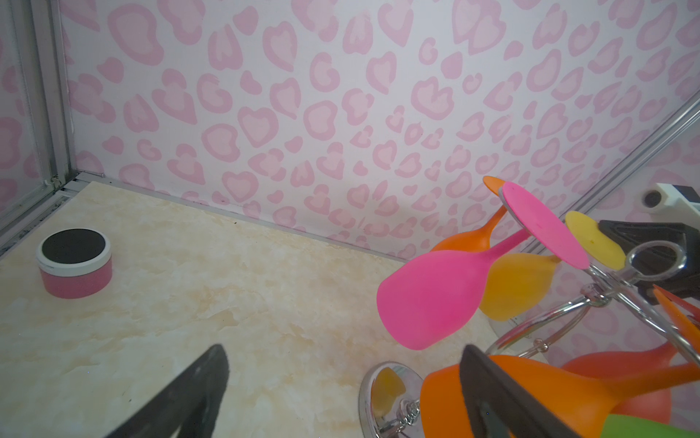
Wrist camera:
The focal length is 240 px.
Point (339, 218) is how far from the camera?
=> Roughly 626 mm from the viewpoint.
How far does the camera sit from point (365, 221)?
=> 647 mm, roughly.
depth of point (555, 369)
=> It's roughly 175 mm from the lens.
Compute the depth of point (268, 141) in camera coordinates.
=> Approximately 489 mm.
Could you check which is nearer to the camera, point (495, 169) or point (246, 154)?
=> Point (246, 154) is closest.
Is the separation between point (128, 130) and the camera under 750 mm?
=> Yes.
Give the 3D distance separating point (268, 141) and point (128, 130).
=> 240 mm or so.
